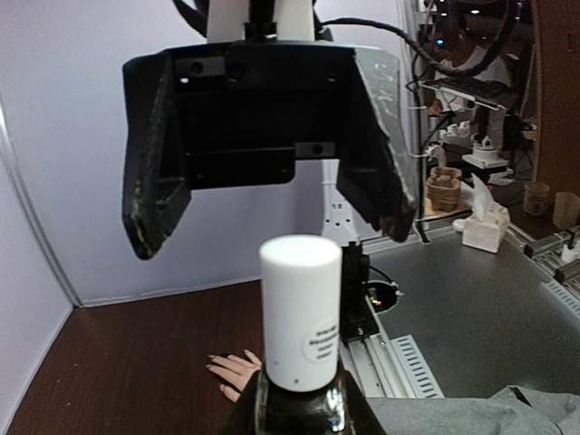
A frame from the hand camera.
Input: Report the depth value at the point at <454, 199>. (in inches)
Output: About 34.2in from the camera.
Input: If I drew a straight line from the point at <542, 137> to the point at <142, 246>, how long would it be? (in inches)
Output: About 124.1in.
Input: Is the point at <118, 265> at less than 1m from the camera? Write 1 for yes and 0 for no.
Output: 1
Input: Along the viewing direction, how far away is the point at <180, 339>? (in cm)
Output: The depth is 56.8cm.
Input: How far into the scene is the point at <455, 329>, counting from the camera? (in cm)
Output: I'd estimate 47.2cm.
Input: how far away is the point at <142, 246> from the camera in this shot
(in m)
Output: The depth is 0.066m.
